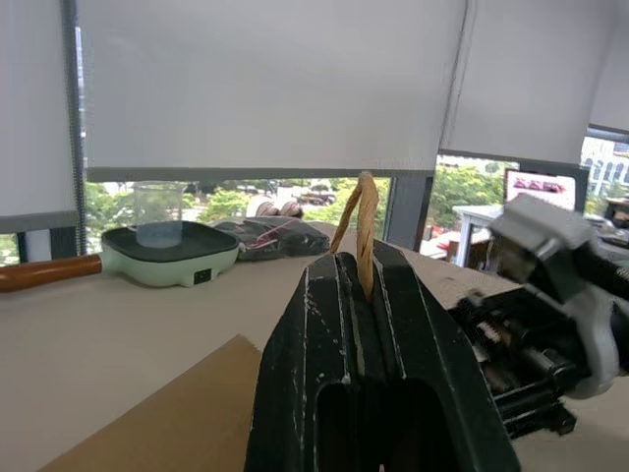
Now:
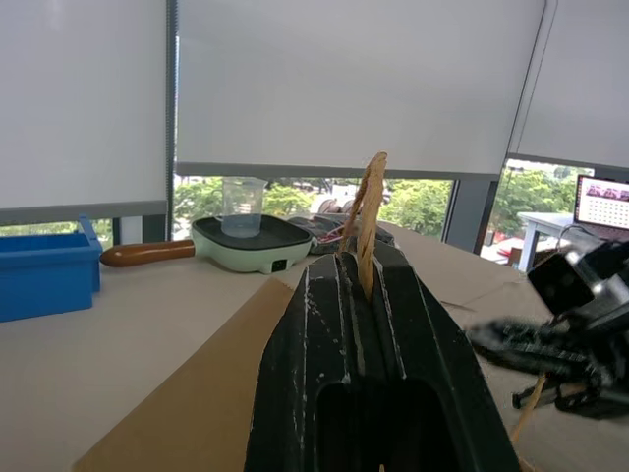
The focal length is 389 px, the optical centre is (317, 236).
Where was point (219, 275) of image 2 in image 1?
[133, 292]
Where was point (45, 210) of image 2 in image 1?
out of view
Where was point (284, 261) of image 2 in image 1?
[208, 270]
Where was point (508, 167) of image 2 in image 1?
[444, 164]
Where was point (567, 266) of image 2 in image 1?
moved
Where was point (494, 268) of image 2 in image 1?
[430, 264]
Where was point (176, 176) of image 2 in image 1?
[87, 183]
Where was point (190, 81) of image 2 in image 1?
[96, 77]
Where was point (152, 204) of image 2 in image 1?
[59, 215]
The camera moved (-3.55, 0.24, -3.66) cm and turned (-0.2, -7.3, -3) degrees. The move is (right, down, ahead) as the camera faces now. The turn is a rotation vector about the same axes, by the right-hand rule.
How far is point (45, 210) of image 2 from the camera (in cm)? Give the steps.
Same point in image 1: out of view, so can't triangulate
Estimated depth ≈ 63.3 cm
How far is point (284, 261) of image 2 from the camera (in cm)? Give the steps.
Same point in image 1: (208, 270)
Lens distortion: small
Without the rotation = (208, 270) rotated by (0.2, 7.3, 3) degrees = (258, 263)
Parallax in x = 258 − 284 = -26 px
Pixels from centre = 258 − 317 = -59 px
Depth = (focal length × move right − pixels from centre × move ahead) ÷ parallax = (389 × (-3.55) − (-59) × (-3.66)) ÷ (-26) = (-1380.95 − 215.94) ÷ (-26) = -1596.89 ÷ (-26) = 61.4 cm
